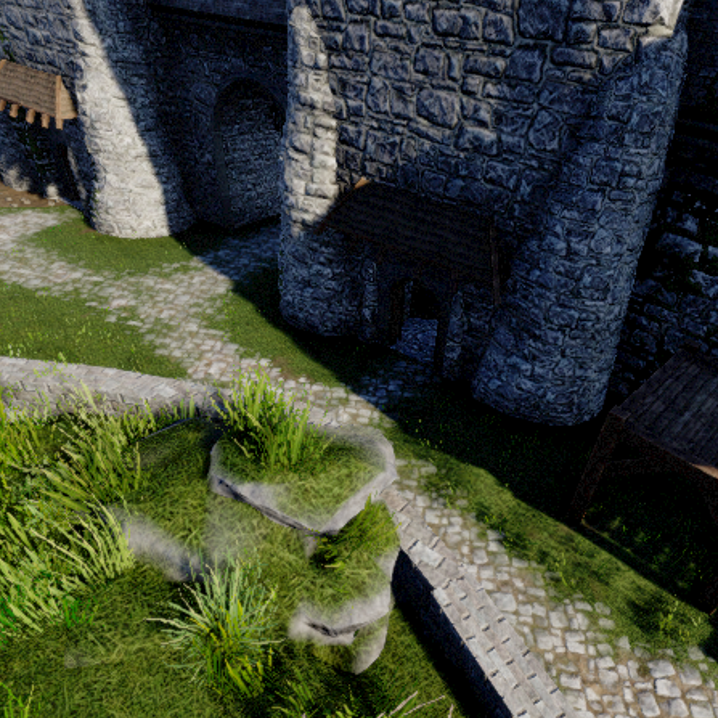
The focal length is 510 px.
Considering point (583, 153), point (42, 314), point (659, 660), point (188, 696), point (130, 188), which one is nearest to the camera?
point (188, 696)

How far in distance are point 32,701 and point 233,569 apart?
1796mm

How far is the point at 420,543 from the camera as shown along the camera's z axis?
5.52 metres

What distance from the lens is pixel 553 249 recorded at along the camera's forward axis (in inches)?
472

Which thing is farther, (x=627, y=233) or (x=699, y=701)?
(x=627, y=233)

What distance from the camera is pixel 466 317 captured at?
1514 cm

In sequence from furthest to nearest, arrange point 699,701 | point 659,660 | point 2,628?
point 659,660, point 699,701, point 2,628

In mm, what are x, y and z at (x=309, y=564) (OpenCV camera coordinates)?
(-463, 2020, 4978)

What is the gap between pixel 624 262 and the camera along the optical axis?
11.5 meters

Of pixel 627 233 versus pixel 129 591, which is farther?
pixel 627 233

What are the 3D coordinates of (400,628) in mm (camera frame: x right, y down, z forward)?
(460, 2871, 5248)

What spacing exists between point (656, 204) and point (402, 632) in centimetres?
1150

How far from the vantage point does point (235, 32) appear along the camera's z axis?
20.1 meters

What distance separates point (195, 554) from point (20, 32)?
26.5 metres

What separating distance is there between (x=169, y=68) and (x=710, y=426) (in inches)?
962

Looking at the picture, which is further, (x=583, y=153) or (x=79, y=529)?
(x=583, y=153)

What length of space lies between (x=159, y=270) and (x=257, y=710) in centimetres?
2018

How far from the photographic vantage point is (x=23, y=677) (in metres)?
4.42

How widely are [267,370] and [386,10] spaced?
32.9 ft

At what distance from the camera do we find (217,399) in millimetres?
7558

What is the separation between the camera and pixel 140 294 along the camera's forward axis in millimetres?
20274

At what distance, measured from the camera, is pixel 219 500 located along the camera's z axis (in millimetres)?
5255

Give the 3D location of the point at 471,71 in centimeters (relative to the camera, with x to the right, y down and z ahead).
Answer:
(268, -661, 1215)
